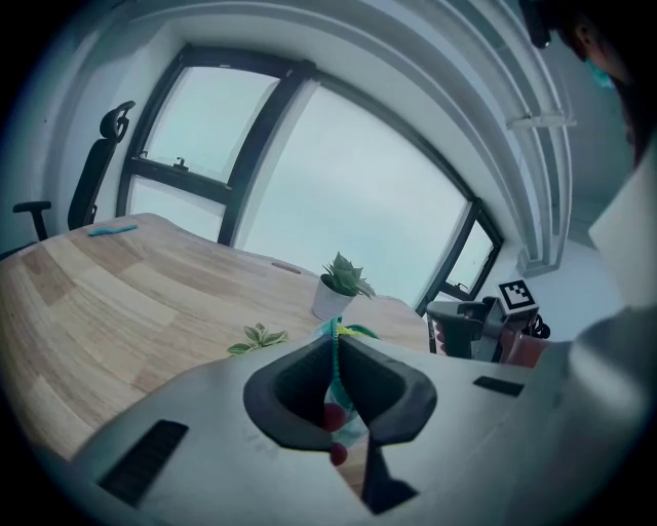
the spot at pixel <256, 243> distance from lens:
89 cm
distance the spot at pixel <387, 242> to the spot at pixel <232, 188>:
102 cm
the spot at pixel <209, 146> depth (from camera):
62 cm
